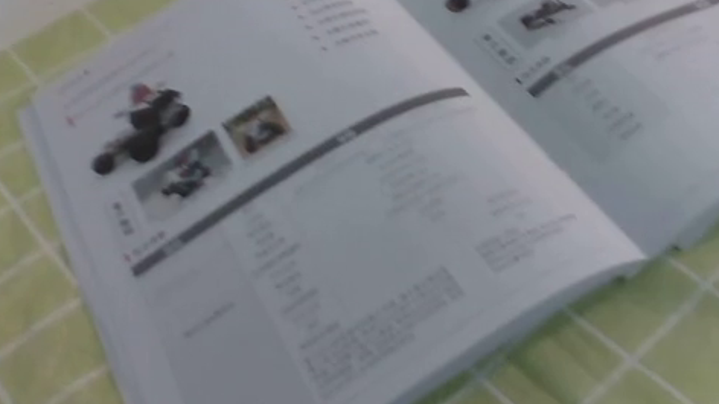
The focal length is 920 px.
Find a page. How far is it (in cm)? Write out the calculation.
Pixel: (309, 221)
Edge pixels: (100, 326), (480, 88)
Size in the image = √((480 - 100)² + (326 - 88)²) = 448 px
Actual size ≈ 21.1 cm
Distance from the camera = focal length × actual size / size in the image = 920 × 21.1 / 448 = 43.3 cm
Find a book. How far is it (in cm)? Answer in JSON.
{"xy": [343, 171], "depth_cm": 43.2}
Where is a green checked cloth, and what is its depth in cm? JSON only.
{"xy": [625, 397], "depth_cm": 37.1}
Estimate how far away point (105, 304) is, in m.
0.425
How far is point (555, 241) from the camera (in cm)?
39.9
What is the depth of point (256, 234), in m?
0.423
